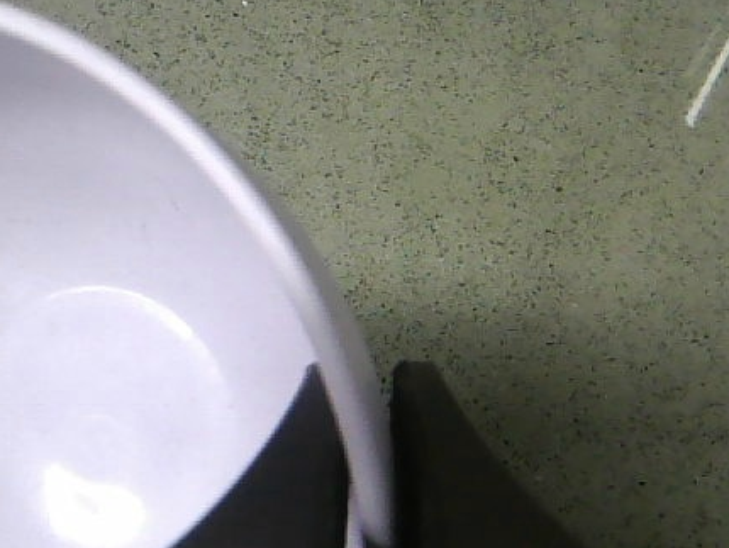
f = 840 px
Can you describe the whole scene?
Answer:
A pale, glossy bowl fills the left side of the view, with its rim running between two dark gripper fingers at the bottom. Beneath it is a greenish-grey surface covered in dark speckles. A thin white line or strip shows near the upper right edge.
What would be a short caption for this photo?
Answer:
Gripper at a pale bowl's rim
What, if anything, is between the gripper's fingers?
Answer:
The rim of a pale bowl is between the gripper's fingers.
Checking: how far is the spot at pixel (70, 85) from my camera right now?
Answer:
0.116 metres
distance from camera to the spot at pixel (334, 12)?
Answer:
0.465 metres
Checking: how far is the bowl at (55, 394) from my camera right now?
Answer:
0.151 metres
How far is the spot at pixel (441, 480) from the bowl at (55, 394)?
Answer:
0.089 metres
